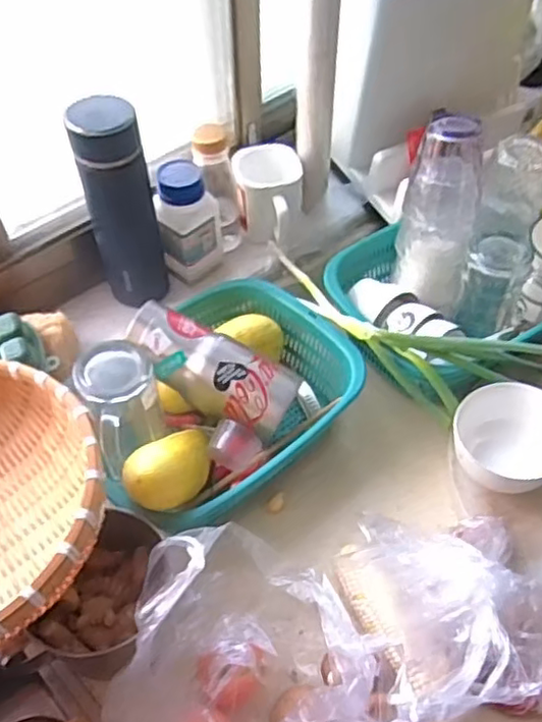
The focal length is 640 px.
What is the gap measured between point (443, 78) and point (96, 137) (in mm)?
502

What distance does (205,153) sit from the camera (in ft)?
2.68

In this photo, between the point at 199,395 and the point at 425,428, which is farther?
the point at 425,428

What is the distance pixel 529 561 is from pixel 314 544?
22.2 centimetres

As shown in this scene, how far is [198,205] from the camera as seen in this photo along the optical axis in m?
0.79

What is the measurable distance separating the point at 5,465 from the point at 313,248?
1.615 ft

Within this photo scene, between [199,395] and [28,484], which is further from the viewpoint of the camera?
[199,395]

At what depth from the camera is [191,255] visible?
0.81 metres

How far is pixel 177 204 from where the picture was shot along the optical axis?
78.4cm

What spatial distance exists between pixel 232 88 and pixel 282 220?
15.3cm

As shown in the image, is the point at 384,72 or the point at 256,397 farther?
the point at 384,72

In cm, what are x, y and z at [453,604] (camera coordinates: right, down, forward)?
(14.2, 18.8, 46.5)

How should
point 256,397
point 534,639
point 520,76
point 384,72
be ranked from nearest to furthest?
point 534,639
point 256,397
point 384,72
point 520,76

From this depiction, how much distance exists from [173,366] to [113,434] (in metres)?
0.10

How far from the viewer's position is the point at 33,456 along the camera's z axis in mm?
601

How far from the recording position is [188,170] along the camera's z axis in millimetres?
779

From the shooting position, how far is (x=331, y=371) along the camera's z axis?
75.9cm

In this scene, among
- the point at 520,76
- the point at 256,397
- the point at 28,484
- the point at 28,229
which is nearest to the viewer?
the point at 28,484

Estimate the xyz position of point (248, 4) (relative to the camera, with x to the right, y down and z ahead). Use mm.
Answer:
(-23, -352, 801)

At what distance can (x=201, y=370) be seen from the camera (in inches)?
26.32

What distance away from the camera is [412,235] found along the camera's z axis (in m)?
0.81

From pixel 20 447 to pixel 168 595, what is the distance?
10.40 inches

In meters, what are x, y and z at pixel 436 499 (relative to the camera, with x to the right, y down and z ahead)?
(0.184, 0.156, 0.695)
